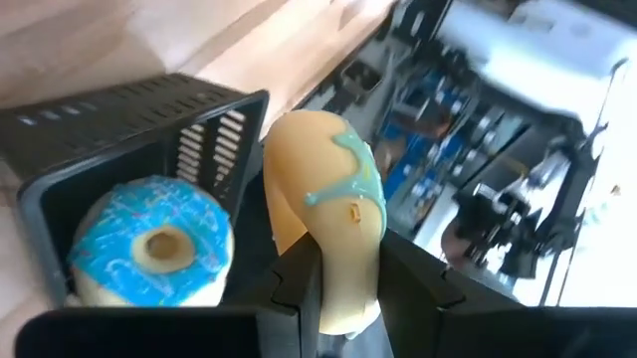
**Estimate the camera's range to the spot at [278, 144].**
10.5 cm.

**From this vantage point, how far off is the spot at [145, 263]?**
16.9 cm.

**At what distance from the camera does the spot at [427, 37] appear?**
75.9 cm.

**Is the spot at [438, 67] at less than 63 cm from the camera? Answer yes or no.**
No.

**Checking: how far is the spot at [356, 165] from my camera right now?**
9.6 cm.

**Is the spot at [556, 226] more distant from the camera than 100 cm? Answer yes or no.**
No.

